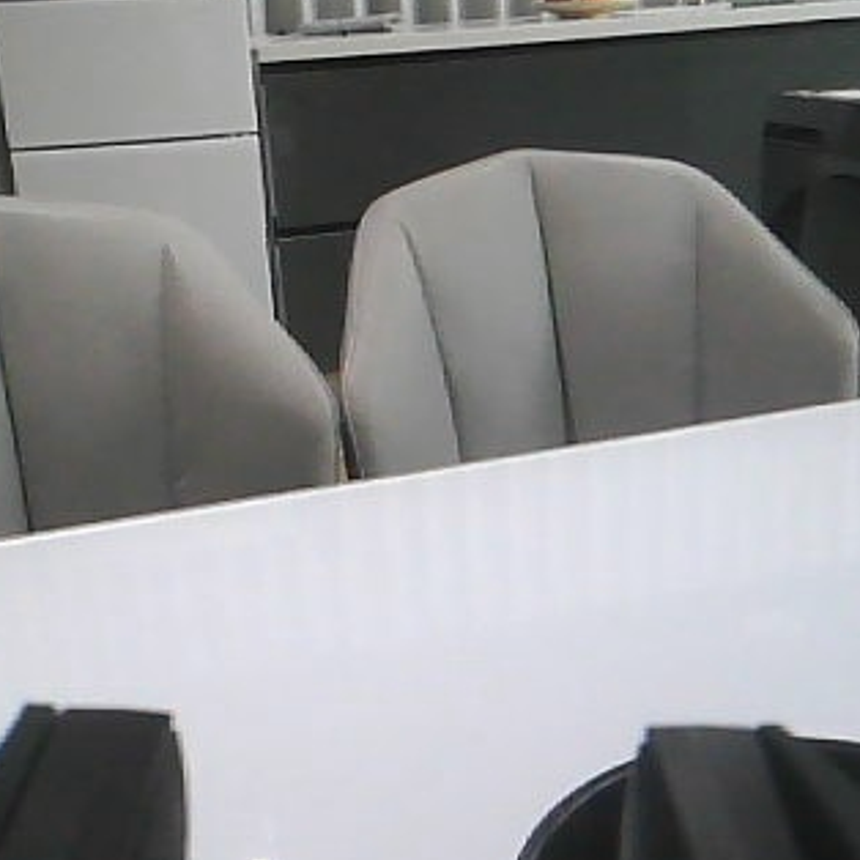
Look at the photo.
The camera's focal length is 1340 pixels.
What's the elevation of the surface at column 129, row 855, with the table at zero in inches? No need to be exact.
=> about 11 in
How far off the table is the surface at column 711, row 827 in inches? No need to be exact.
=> about 10 in
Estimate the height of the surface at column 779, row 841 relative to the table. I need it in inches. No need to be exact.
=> about 10 in
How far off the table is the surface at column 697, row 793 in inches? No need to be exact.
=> about 10 in
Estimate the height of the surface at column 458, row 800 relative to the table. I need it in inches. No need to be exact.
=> about 0 in
